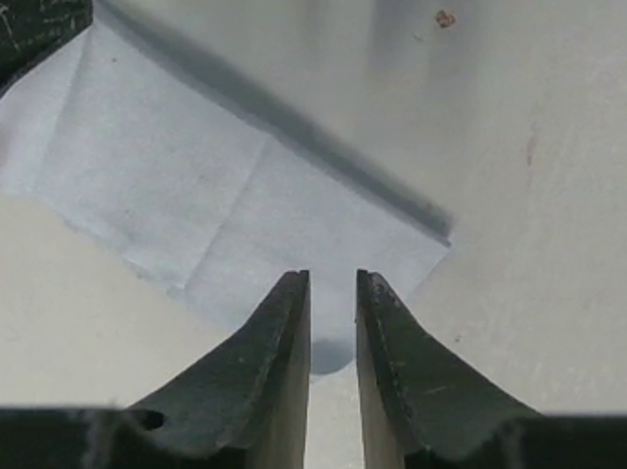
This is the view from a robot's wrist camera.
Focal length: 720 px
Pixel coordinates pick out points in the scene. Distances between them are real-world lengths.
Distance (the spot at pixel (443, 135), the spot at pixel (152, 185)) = 8.4 cm
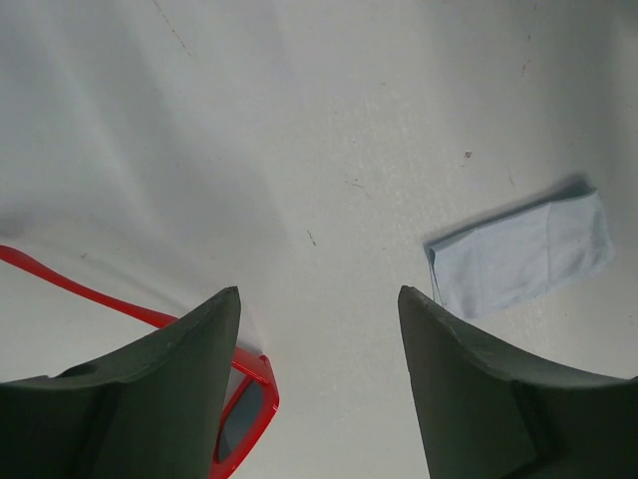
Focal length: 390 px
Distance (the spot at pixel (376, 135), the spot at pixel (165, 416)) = 17.1 cm
